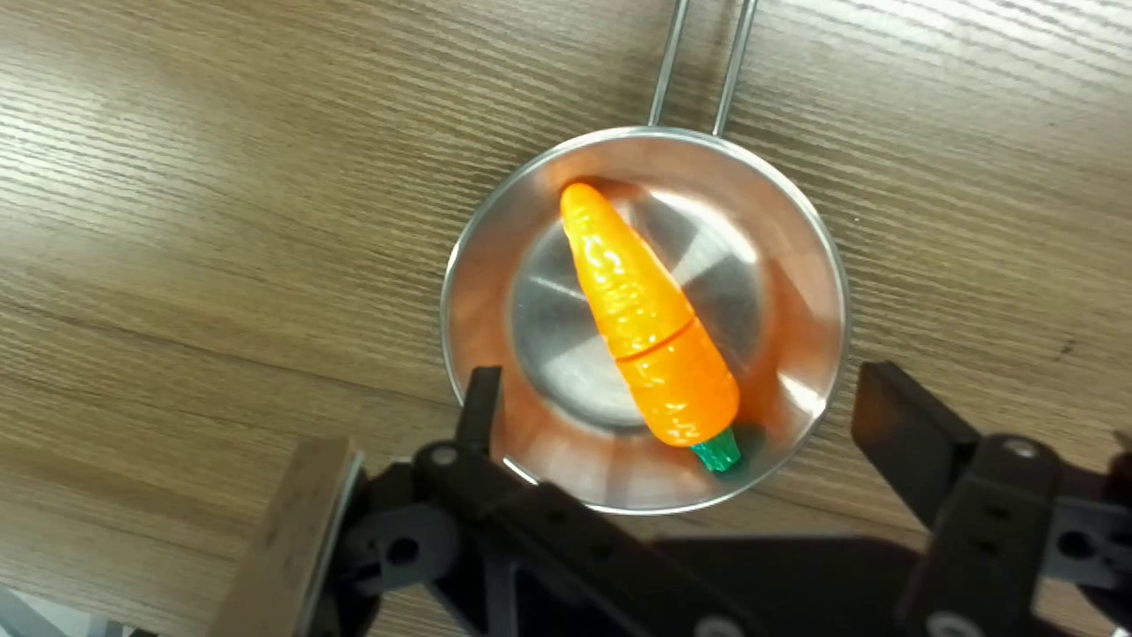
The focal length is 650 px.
Output the position of the carrot relative to the camera: x, y, z in cm, axes x right, y down, z forward.
(2.3, -0.3, 21.3)
